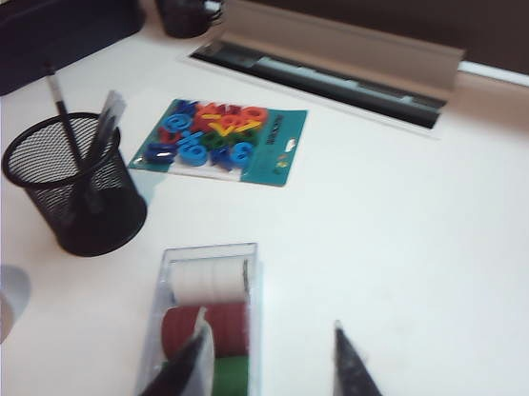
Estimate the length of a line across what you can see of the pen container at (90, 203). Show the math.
True size ≈ 12.8 cm
Opposite edges: (38, 122), (130, 239)
Apparent size = √((130 - 38)² + (239 - 122)²) = 149 px
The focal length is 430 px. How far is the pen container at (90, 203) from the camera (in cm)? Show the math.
Distance from the camera = focal length · true size / apparent size = 430 · 12.8 / 149 = 36.9 cm
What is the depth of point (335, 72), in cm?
61.0
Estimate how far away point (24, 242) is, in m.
0.408
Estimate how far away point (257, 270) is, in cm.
38.1
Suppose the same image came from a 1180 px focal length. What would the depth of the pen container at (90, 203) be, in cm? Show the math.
Distance from the camera = focal length · true size / apparent size = 1180 · 12.8 / 149 = 101.4 cm
